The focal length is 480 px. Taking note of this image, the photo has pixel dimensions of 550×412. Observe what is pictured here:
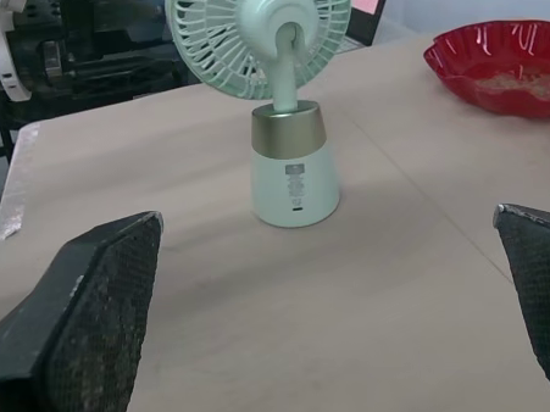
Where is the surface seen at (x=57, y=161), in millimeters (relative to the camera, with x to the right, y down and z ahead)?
(-251, -52, 557)

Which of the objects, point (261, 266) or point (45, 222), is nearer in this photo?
point (261, 266)

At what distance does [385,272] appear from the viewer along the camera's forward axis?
360 mm

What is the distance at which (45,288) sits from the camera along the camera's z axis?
0.067m

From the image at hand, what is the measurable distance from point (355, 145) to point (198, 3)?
9.22 inches

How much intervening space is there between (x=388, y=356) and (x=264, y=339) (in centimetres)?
8.3

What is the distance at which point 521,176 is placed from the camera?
432mm

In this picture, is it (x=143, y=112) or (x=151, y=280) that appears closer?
(x=151, y=280)

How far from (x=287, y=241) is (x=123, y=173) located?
22.0 cm

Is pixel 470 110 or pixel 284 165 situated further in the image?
pixel 470 110

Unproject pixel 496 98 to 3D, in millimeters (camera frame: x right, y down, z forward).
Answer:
(236, -115, 491)

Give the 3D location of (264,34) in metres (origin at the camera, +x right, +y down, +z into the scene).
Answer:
(-0.007, -0.118, 0.322)

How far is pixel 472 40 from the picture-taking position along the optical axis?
611 mm

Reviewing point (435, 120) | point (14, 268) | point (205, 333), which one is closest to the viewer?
point (205, 333)

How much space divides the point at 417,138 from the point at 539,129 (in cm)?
12.9

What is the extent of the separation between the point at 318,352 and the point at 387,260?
97mm

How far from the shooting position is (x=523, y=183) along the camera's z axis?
42.3cm

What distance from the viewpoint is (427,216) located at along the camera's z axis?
1.324ft

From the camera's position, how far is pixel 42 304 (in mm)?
65

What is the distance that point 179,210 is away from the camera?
45.4cm

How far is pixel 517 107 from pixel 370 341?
0.324m

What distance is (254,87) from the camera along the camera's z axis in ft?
1.227

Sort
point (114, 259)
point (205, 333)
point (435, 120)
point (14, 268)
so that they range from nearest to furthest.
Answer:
point (114, 259), point (205, 333), point (14, 268), point (435, 120)
